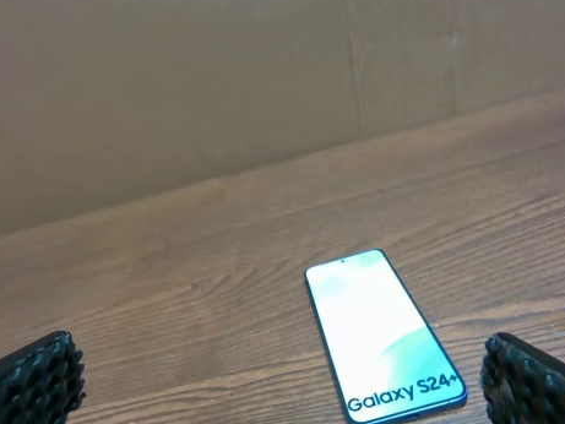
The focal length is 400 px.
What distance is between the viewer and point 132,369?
323mm

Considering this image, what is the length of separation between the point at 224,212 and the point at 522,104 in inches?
18.22

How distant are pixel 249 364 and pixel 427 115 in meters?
0.479

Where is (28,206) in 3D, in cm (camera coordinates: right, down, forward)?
(-43.1, -0.9, 66.0)

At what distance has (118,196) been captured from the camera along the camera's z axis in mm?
655

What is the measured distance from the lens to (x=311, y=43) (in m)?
0.552

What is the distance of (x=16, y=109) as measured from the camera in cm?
57.8

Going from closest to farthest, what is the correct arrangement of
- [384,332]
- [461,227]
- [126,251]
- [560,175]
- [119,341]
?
[384,332] → [119,341] → [461,227] → [560,175] → [126,251]

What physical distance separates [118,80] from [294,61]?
254 mm

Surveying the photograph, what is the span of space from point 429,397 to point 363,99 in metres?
0.452

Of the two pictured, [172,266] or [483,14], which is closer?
[172,266]

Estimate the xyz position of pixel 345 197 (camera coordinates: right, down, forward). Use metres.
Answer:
(0.074, -0.017, 0.483)

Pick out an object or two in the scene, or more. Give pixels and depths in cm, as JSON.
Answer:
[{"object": "cardboard wall", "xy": [245, 92], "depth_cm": 58.0}]

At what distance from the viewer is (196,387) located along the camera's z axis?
29.4 cm

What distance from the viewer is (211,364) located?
0.310 meters

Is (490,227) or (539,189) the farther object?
(539,189)

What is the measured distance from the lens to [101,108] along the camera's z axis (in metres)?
0.583

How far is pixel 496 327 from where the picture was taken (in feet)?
0.926
